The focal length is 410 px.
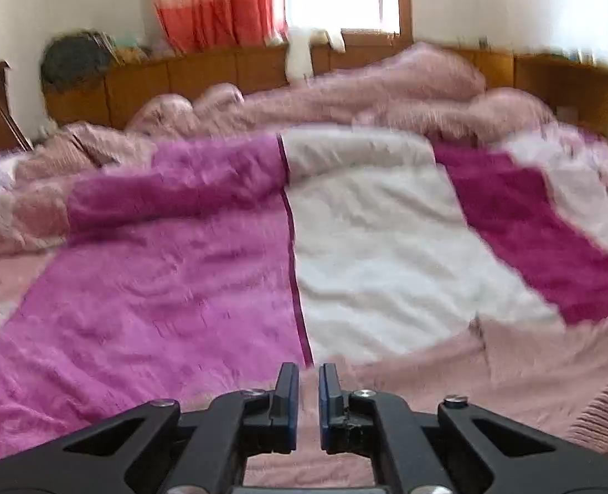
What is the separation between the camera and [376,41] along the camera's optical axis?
2.268 metres

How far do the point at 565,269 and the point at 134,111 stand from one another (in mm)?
2275

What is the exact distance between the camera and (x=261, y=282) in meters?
0.522

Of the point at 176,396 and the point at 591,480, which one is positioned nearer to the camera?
the point at 591,480

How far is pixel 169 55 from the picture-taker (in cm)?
214.0

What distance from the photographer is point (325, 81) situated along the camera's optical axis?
3.626 feet

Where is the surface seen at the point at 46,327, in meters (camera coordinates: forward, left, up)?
(0.461, 0.339, -0.099)

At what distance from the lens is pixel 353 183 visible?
68.7cm

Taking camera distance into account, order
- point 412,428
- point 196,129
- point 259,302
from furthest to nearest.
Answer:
point 196,129 → point 259,302 → point 412,428

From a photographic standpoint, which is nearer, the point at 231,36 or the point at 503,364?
the point at 503,364

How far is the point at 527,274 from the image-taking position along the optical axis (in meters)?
0.483

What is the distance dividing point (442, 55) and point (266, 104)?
0.556 m

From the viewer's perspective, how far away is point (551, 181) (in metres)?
0.640

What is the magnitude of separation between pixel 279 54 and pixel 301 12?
610 mm

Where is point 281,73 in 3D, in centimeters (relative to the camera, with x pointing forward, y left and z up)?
(216.8, 12.6, 96.6)

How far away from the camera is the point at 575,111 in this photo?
1921mm

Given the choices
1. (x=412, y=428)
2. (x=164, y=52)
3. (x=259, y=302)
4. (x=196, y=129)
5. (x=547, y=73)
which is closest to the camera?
(x=412, y=428)

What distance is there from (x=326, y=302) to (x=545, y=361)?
9.90 inches

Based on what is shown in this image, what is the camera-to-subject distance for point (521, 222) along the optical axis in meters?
0.603

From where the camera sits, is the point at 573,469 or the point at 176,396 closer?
the point at 573,469

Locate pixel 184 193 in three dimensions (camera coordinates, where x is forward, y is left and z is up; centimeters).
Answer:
(65.8, 19.6, 8.9)

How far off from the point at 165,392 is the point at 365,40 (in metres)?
2.365

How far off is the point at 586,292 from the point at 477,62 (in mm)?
2203
